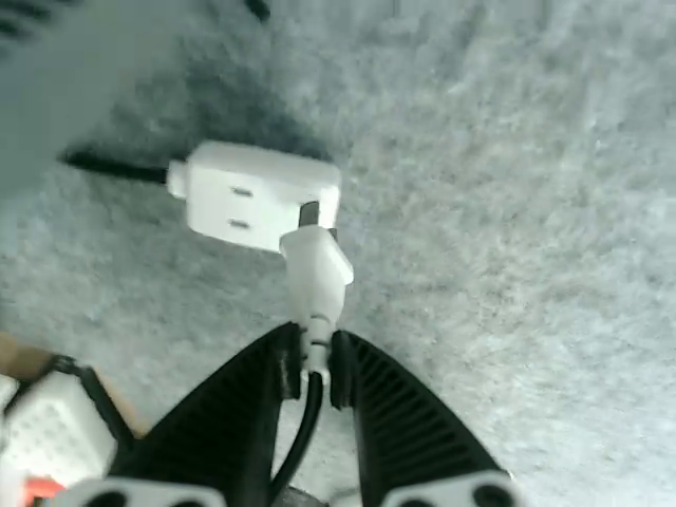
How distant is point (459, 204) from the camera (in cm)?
17.6

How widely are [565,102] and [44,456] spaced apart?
26.5cm

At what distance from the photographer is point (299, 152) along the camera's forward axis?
0.537ft

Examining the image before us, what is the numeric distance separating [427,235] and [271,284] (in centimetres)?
6.5

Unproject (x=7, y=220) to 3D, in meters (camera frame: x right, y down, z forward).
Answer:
(-0.125, -0.012, 0.175)

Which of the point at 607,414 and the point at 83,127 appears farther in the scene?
the point at 607,414

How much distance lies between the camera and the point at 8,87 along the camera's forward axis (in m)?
0.149

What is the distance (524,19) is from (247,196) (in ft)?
0.327

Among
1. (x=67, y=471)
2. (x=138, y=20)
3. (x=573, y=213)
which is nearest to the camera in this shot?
(x=138, y=20)

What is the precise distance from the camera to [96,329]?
0.661 feet

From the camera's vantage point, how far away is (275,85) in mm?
151

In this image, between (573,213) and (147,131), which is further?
(573,213)

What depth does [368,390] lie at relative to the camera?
104 millimetres

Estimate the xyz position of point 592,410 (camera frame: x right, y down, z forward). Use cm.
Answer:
(12.1, 7.8, 23.9)

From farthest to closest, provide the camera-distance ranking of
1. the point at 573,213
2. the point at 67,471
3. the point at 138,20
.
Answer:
the point at 67,471 > the point at 573,213 > the point at 138,20

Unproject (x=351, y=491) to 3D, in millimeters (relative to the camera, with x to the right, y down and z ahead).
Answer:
(1, 131, 263)

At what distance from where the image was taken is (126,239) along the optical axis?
0.181 m

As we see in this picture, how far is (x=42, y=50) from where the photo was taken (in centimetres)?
14.3

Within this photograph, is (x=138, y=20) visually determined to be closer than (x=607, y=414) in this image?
Yes

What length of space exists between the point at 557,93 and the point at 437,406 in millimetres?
112

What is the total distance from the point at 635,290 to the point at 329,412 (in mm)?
147

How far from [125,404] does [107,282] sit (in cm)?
7.0

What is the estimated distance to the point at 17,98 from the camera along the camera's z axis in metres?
0.151
